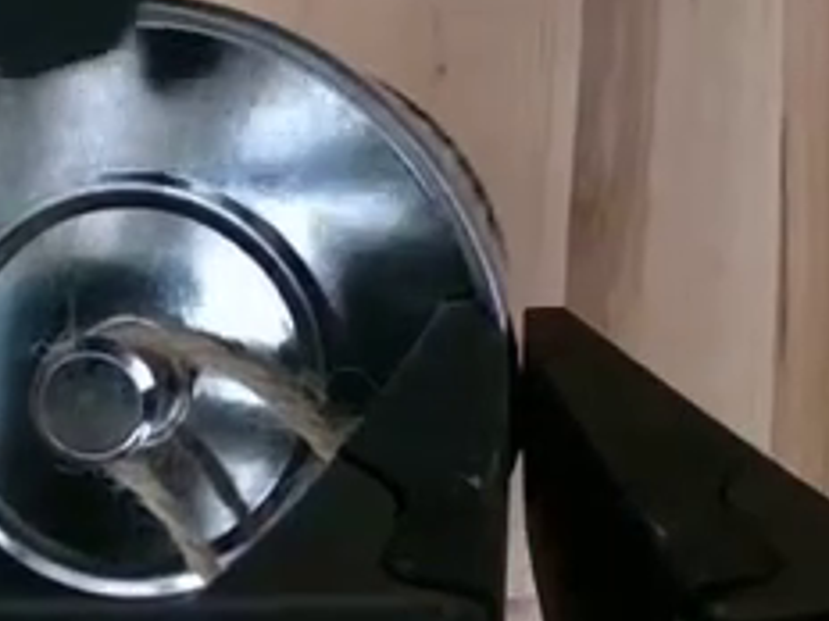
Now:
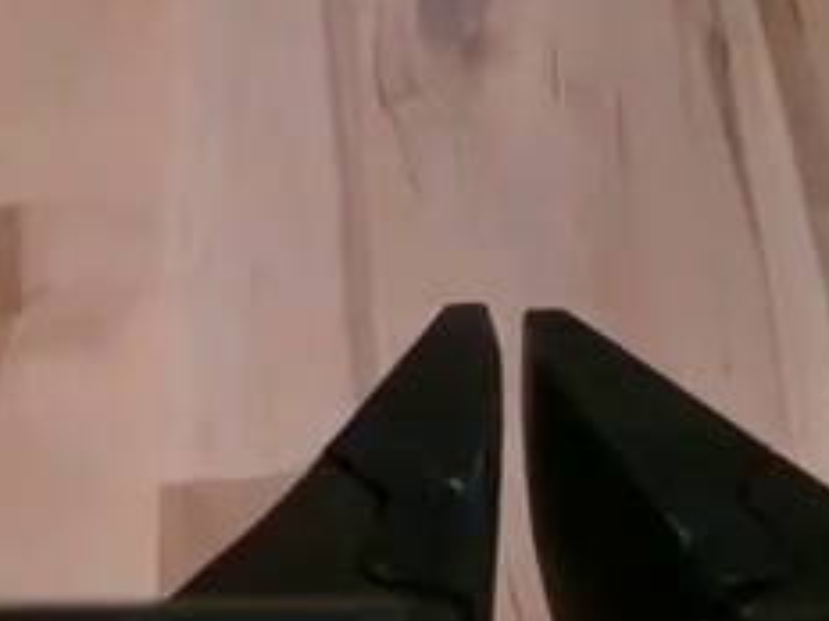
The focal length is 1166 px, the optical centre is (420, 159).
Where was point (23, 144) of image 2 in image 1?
out of view
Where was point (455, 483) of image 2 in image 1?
on the gripper
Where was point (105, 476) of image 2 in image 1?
out of view
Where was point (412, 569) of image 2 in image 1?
on the gripper
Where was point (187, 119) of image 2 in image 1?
out of view
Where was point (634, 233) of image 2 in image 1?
out of view
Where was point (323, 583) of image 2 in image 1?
on the gripper
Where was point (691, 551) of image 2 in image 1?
on the gripper
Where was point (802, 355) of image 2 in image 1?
out of view
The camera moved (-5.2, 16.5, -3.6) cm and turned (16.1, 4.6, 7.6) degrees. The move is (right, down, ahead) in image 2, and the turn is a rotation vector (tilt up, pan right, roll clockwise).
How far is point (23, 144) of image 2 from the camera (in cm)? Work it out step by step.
Match in image 1: out of view, so can't triangulate
Estimated depth: about 26.2 cm
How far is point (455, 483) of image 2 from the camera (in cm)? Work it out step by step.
Match in image 1: it moves with the camera, so can't triangulate
Estimated depth: about 7.0 cm
